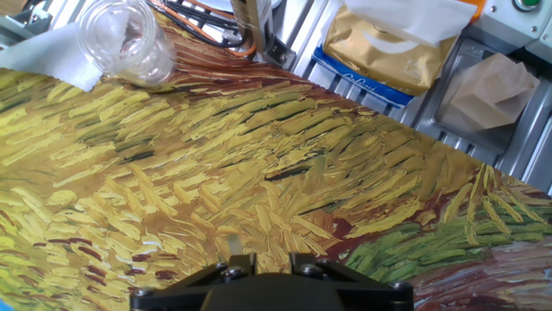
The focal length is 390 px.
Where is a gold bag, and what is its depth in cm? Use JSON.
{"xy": [407, 70], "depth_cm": 44.3}
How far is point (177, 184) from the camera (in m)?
0.512
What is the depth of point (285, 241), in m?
0.508
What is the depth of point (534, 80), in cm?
41.8
